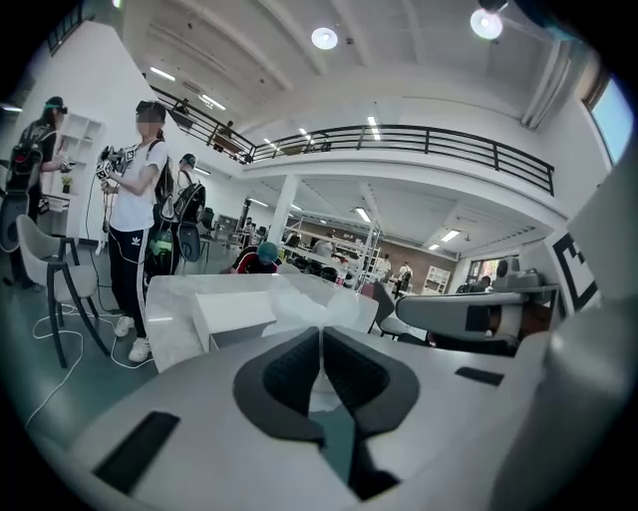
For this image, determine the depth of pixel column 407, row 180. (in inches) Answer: Around 77.6 in.
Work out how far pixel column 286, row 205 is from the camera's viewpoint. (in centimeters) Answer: About 322.3 cm.
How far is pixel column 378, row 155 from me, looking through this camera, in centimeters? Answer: 207.9 cm, roughly.
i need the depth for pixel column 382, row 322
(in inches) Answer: I'd estimate 51.5 in.
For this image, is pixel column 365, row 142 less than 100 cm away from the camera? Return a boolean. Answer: False
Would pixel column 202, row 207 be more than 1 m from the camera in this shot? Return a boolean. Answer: True
